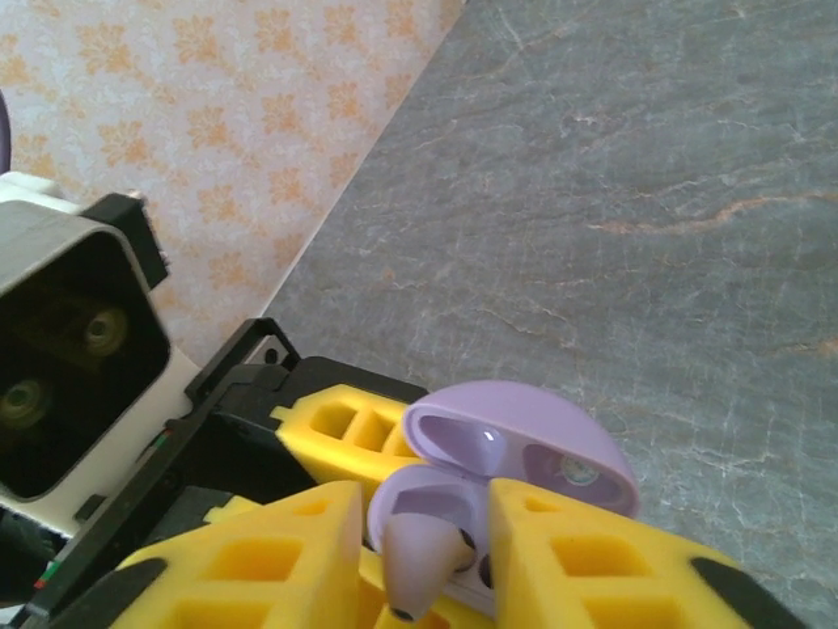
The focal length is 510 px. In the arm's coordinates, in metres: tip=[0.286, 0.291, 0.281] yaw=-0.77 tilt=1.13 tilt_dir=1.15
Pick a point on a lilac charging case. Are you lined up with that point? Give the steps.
Lilac charging case: pixel (481, 431)
Spot straight below the gripper: (427, 503)
Gap right in the image ≈ 0.011 m
Gap up in the image ≈ 0.011 m
Image right, in the arm's axes = (cos(yaw), sin(yaw)) = (cos(-0.77), sin(-0.77)) = (0.718, -0.696)
Image up, in the arm's axes = (-sin(yaw), cos(yaw)) = (0.696, 0.718)
Move = gap right × image right + gap up × image up = 0.011 × (0.718, -0.696) + 0.011 × (0.696, 0.718) = (0.016, 0.000) m
Goal = tip + move = (0.286, 0.291) + (0.016, 0.000) = (0.302, 0.291) m
Distance to move = √(0.016² + 0.000²) = 0.016 m
Lined up (within 0.02 m)? 0.016 < 0.02, so yes
